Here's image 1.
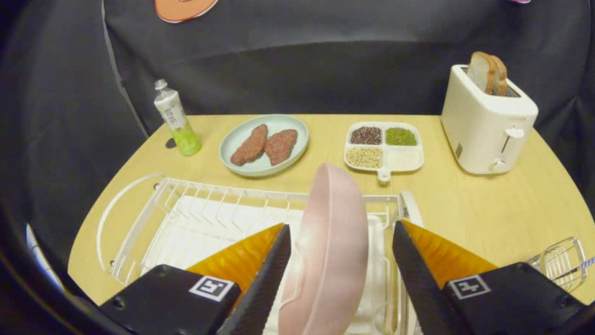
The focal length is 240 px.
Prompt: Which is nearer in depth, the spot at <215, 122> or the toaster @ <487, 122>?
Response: The nearer one is the toaster @ <487, 122>.

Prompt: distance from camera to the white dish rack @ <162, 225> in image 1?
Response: It's about 15.7 inches away.

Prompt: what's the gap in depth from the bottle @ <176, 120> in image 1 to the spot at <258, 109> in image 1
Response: 10.0 inches more distance.

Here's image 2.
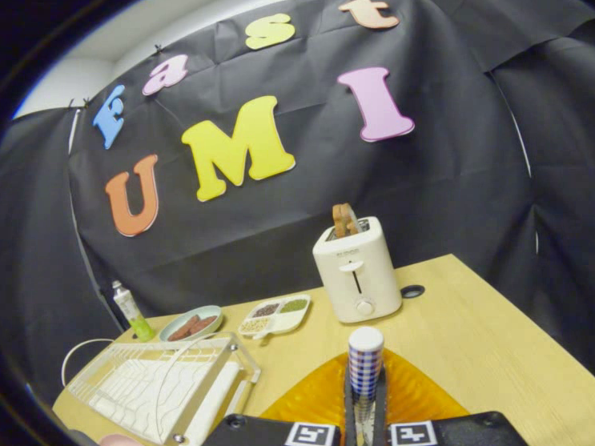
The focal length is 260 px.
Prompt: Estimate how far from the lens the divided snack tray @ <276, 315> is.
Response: That's 21.7 inches.

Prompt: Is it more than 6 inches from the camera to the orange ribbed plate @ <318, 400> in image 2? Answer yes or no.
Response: No

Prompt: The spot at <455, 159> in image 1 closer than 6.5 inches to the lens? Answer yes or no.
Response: No

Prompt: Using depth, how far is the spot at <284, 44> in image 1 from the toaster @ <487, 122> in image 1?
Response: Approximately 21.4 inches.

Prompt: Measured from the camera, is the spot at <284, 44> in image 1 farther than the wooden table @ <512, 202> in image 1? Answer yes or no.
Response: Yes

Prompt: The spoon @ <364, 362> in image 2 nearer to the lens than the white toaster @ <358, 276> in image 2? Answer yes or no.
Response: Yes

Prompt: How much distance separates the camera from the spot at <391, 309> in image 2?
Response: Close to 15.5 inches.

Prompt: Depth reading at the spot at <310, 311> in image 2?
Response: It's 21.5 inches away.

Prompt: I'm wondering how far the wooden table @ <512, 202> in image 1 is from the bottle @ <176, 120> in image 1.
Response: I'd say 28.5 inches.

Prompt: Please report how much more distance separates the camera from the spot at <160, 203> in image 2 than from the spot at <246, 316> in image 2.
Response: The gap is 10.4 inches.

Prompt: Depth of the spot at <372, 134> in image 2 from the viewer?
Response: Roughly 27.4 inches from the viewpoint.

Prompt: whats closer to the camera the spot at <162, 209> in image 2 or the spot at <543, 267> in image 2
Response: The spot at <543, 267> in image 2, I think.

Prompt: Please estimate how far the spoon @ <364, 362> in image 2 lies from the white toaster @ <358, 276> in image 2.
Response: 12.8 inches or so.

